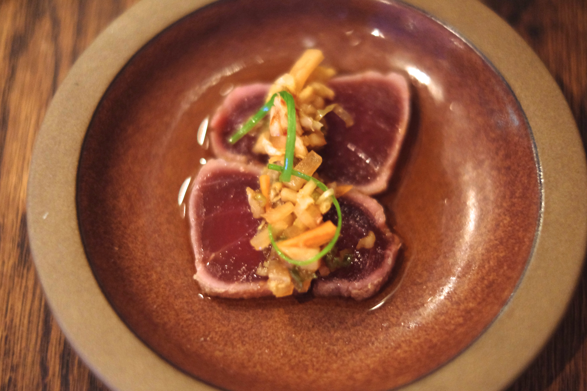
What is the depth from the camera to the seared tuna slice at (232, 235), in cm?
35.8
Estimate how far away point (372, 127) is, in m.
0.371
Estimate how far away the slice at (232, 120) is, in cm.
37.9
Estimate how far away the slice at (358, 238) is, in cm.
35.5
